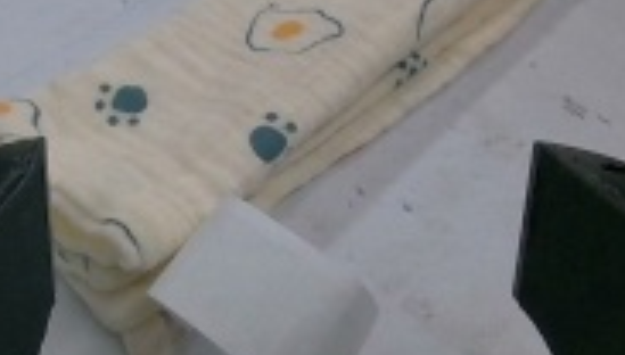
what is distance of the white tag at (264, 305) to the camera
Use centimeters. 15.7 centimetres
Is it the spot at (1, 175) or the spot at (121, 90) that's closer to the camera? the spot at (1, 175)
Estimate the distance between the camera and the spot at (104, 267). Use centimeters. 17.2 centimetres
